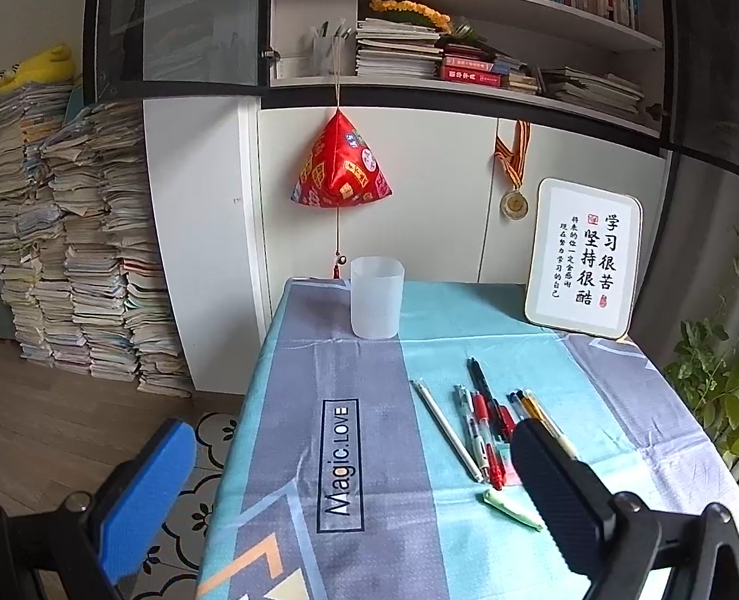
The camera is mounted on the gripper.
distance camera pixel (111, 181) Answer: Around 789 mm.
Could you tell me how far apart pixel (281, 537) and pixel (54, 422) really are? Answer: Around 1194 mm.
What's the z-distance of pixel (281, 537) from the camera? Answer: Around 255 mm.
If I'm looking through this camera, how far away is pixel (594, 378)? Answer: Around 444 mm.
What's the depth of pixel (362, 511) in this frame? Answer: Around 282 mm.
